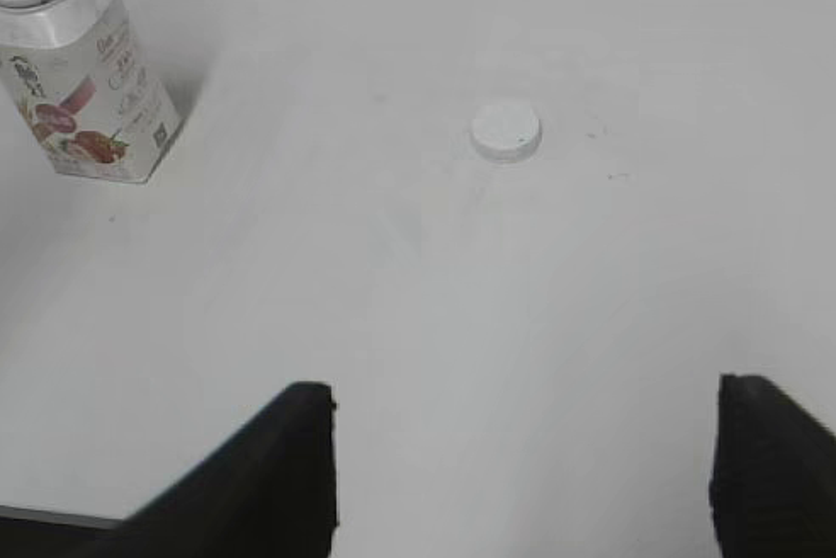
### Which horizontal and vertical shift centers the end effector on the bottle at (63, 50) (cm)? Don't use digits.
twenty-one centimetres to the left, zero centimetres up

